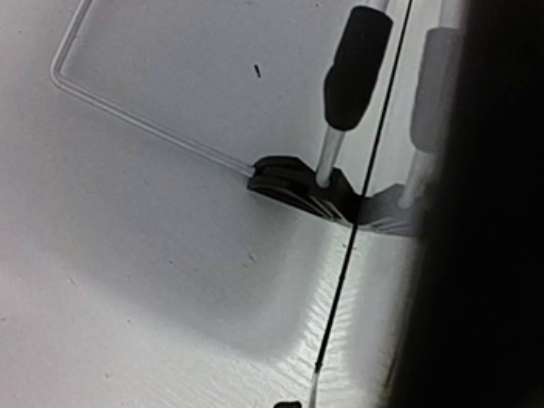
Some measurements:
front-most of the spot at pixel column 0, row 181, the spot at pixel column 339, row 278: The spot at pixel column 0, row 181
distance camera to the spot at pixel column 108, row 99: 219 millimeters
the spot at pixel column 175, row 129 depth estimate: 225 millimeters
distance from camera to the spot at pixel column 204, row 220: 224 millimeters
